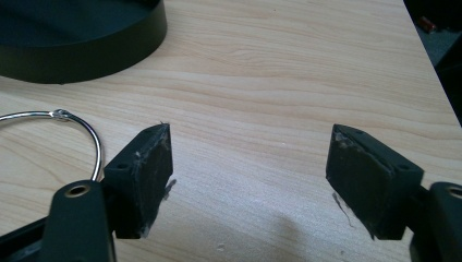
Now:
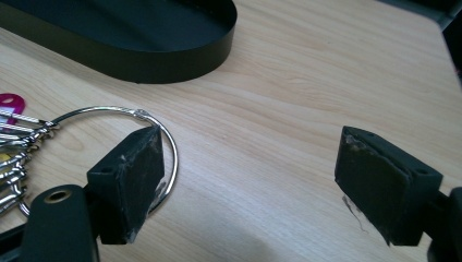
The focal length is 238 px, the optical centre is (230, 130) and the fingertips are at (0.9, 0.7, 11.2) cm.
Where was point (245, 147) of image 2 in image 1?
[180, 129]
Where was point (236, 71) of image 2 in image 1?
[172, 54]
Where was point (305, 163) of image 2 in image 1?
[248, 133]
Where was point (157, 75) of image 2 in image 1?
[83, 71]
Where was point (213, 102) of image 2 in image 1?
[145, 89]
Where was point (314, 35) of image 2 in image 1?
[258, 5]
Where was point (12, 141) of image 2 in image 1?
out of view
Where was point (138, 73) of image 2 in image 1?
[61, 72]
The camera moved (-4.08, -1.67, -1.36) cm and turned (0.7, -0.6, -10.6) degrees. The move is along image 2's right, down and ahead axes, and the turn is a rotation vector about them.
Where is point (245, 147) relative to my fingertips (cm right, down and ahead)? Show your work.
In image 1: (180, 129)
Lens distortion: small
Without the rotation = (180, 129) rotated by (-0.7, 0.6, 10.6) degrees = (183, 123)
Shift in x = 183 - 245 = -62 px
Pixels from centre = 183 - 230 = -47 px
Depth = (focal length · move right - pixels from centre · move ahead) / shift = (238 · (-4.08) - (-47) · (-1.36)) / (-62) = (-971.04 - 63.92) / (-62) = -1034.96 / (-62) = 16.7 cm
Right of the camera = (x - centre x) · depth / focal length = (245 - 230) · 16.7 / 238 = 1.1 cm
Down from the camera = (y - centre y) · depth / focal length = (147 - 130) · 16.7 / 238 = 1.2 cm
From the fingertips = (right, down, depth) - fingertips = (1.1, 1.2, 16.7) - (0.9, 0.7, 11.2) = (0.2, 0.5, 5.5) cm
Between the fingers? no
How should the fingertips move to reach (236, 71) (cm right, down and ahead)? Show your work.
In image 1: (172, 54)
Lens distortion: small
Without the rotation = (172, 54) rotated by (-0.7, 0.6, 10.6) degrees = (189, 48)
Shift in x = 189 - 236 = -47 px
Pixels from centre = 189 - 230 = -41 px
Depth = (focal length · move right - pixels from centre · move ahead) / shift = (238 · (-4.08) - (-41) · (-1.36)) / (-47) = (-971.04 - 55.76) / (-47) = -1026.8 / (-47) = 21.8 cm
Right of the camera = (x - centre x) · depth / focal length = (236 - 230) · 21.8 / 238 = 0.5 cm
Down from the camera = (y - centre y) · depth / focal length = (71 - 130) · 21.8 / 238 = -5.4 cm
From the fingertips = (right, down, depth) - fingertips = (0.5, -5.4, 21.8) - (0.9, 0.7, 11.2) = (-0.4, -6.1, 10.6) cm
Between the fingers? no
